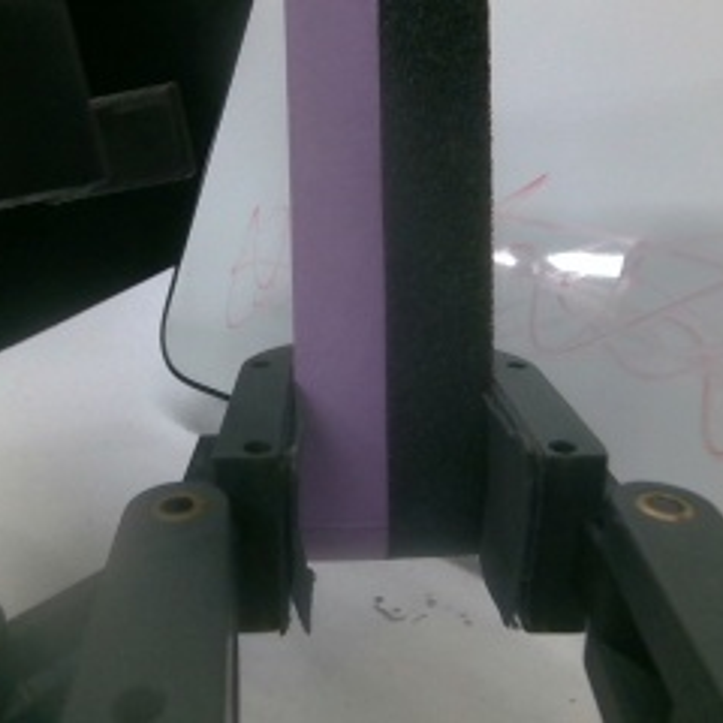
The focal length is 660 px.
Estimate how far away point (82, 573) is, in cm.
24.5
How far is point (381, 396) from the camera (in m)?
0.079
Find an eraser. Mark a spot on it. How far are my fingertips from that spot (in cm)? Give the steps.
Where the fingertips would meet: at (379, 399), depth ≈ 11.2 cm
Eraser: at (384, 227), depth ≈ 7.7 cm
Ahead = object depth - fingertip depth = 7.7 - 11.2 = -3.5 cm
Right of the fingertips ≈ -0.2 cm
Down from the fingertips ≈ -2.2 cm
Straight-line distance = √(ahead² + right² + down²) = √((-3.5)² + (-0.2)² + (-2.2)²) = 4.1 cm
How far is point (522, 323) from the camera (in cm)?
19.4
